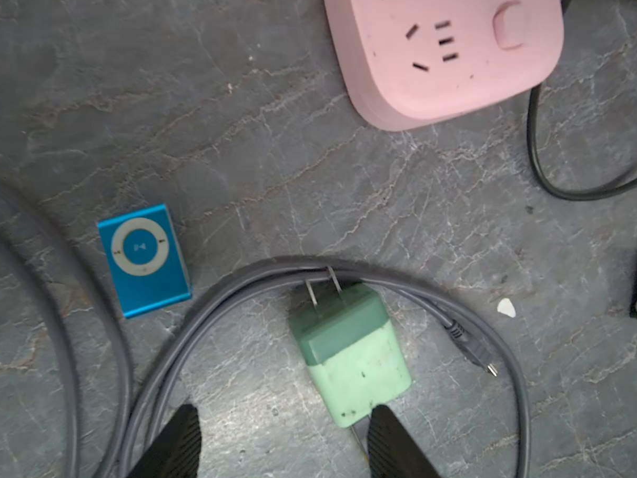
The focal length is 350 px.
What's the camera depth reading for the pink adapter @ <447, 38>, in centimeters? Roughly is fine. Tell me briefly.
Somewhere near 15 cm.
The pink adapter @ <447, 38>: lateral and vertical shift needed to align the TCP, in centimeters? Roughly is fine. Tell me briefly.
Move 7 cm to the right and 9 cm up to align with the pink adapter @ <447, 38>.
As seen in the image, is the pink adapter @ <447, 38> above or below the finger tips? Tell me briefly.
In the image, the pink adapter @ <447, 38> is above the finger tips.
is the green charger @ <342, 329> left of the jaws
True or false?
False.
